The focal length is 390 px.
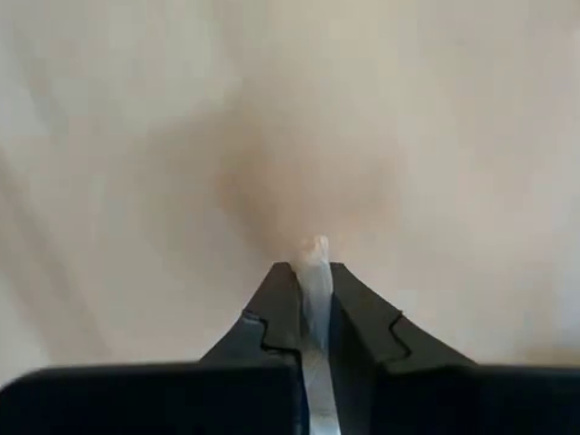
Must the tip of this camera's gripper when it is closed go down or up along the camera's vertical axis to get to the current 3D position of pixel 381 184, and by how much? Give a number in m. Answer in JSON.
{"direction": "up", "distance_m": 0.032}

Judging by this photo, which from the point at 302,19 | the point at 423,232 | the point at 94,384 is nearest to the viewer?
the point at 94,384

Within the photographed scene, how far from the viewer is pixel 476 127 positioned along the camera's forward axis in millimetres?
154

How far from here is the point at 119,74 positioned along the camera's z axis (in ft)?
0.478

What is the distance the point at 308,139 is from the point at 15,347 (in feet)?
0.520

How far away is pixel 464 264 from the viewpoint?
6.61 inches

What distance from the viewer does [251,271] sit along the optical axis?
0.166 m

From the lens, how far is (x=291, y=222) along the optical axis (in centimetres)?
16.1

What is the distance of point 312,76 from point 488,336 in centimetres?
13.5

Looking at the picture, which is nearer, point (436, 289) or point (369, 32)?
point (369, 32)

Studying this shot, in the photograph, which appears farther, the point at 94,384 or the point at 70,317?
the point at 70,317

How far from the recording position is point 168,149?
0.153m

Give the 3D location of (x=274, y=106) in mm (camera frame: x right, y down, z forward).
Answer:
(-6, -42, 150)

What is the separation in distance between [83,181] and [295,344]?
12.8 cm

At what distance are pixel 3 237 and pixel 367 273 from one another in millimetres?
153

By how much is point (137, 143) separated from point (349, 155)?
0.272 ft

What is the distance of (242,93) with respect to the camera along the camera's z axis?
14.9cm

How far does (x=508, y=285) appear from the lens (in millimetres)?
171

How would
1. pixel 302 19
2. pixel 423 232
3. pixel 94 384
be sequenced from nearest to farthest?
1. pixel 94 384
2. pixel 302 19
3. pixel 423 232

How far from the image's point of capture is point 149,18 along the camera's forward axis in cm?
14.1

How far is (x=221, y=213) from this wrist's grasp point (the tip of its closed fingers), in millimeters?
65

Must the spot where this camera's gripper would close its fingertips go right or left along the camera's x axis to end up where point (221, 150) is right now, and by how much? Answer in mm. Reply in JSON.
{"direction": "left", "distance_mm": 34}

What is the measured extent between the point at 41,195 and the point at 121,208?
0.032m

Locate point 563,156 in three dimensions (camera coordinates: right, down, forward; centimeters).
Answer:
(10.9, -2.4, 15.8)

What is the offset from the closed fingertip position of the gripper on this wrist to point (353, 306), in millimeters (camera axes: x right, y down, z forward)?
(5, -1, -30)

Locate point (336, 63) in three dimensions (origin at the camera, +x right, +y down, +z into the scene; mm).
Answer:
(17, -57, 147)
